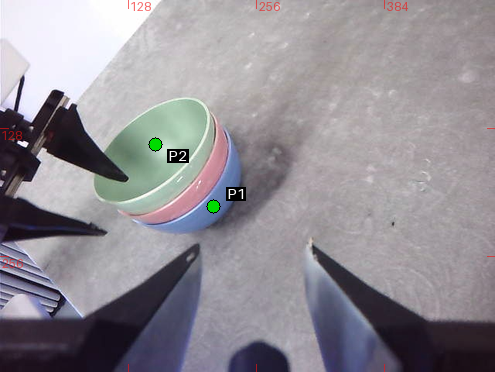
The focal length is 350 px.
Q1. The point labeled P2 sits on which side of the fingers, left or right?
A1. Left.

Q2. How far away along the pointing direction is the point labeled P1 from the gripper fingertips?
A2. Roughly 21.6 cm.

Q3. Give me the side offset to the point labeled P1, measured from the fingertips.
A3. 4.1 cm to the left.

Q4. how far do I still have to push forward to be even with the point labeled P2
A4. Roughly 31.7 cm.

